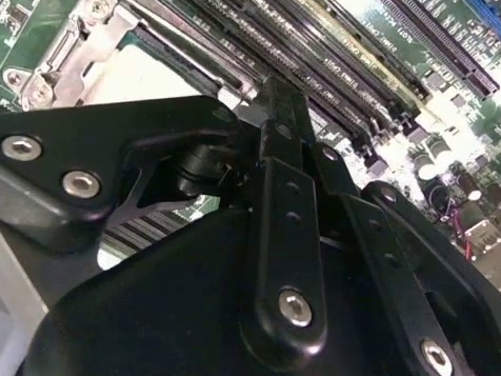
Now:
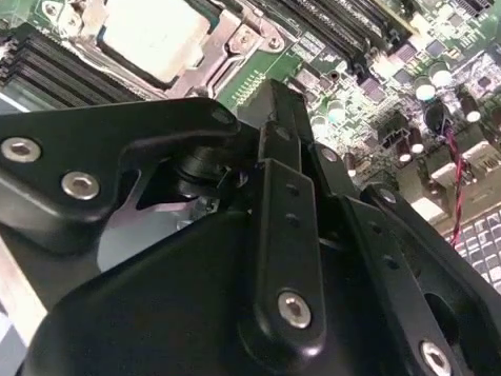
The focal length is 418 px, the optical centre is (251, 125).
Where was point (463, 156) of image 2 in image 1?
[465, 235]
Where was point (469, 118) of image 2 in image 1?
[471, 197]
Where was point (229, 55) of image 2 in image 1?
hidden
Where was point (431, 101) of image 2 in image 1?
[433, 181]
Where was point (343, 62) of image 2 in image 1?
[345, 140]
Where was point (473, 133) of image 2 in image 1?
[468, 209]
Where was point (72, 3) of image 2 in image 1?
[42, 74]
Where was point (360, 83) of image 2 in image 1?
[368, 166]
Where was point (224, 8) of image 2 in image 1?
[222, 85]
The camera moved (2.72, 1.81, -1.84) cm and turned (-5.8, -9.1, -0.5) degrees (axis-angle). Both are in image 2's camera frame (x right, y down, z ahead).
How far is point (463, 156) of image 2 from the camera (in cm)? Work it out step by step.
Match in image 1: (465, 235)
Lens distortion: small
Without the rotation = (465, 235) rotated by (5.8, 9.1, 0.5) degrees = (550, 202)
Disparity in x = 550 − 463 = 87 px
Pixels from centre = 550 − 251 = 299 px
Depth = (focal length × move right − pixels from centre × move ahead) ÷ disparity = (418 × 2.72 − 299 × (-1.84)) ÷ 87 = (1136.96 − (-550.16)) ÷ 87 = 1687.12 ÷ 87 = 19.4 cm
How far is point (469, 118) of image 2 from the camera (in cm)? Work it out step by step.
Match in image 1: (471, 197)
Lens distortion: small
Without the rotation = (471, 197) rotated by (5.8, 9.1, 0.5) degrees = (560, 162)
Disparity in x = 560 − 469 = 91 px
Pixels from centre = 560 − 251 = 309 px
Depth = (focal length × move right − pixels from centre × move ahead) ÷ disparity = (418 × 2.72 − 309 × (-1.84)) ÷ 91 = (1136.96 − (-568.56)) ÷ 91 = 1705.52 ÷ 91 = 18.7 cm
